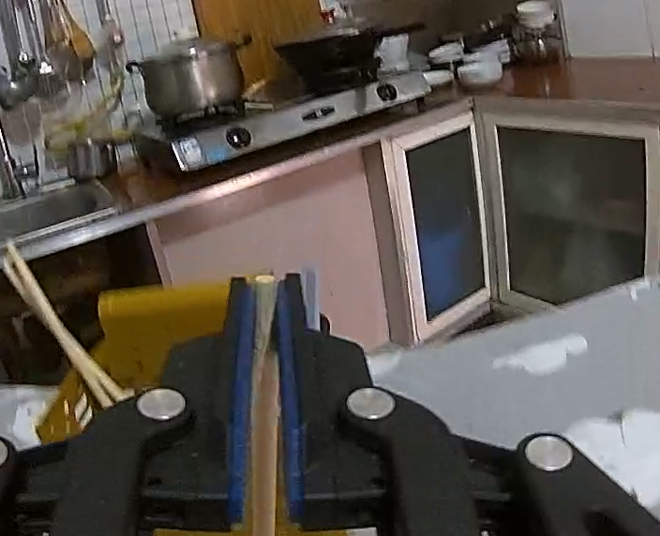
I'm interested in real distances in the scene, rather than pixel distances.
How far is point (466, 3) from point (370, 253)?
3.537 feet

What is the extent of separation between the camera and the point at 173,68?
1.226 metres

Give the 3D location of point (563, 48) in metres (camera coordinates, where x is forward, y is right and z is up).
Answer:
(1.741, 0.812, 0.697)

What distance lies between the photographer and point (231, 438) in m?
0.078

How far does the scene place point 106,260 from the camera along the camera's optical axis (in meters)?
1.159

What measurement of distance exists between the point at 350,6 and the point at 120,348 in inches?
70.26

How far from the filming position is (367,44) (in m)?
1.418

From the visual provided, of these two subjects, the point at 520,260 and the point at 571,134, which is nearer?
the point at 571,134

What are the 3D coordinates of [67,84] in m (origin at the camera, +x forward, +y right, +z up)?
(1.383, -0.705, 0.475)

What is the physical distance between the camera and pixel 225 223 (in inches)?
48.09

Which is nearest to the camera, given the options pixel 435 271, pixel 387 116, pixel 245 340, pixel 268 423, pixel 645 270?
pixel 245 340

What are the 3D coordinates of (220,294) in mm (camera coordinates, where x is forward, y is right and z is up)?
(324, -61, -16)

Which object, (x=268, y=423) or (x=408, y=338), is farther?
(x=408, y=338)

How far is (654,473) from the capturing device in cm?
31.5

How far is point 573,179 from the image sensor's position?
1336mm

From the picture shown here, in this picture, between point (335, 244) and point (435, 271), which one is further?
point (435, 271)

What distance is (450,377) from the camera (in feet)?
1.498

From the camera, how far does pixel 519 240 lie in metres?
1.578

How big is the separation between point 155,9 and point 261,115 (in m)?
0.583

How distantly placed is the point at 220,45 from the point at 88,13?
477 mm

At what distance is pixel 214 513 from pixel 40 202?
1371 millimetres

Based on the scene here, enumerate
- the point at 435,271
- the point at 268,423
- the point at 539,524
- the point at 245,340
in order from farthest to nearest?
the point at 435,271
the point at 268,423
the point at 245,340
the point at 539,524

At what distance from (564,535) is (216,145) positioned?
1190 millimetres
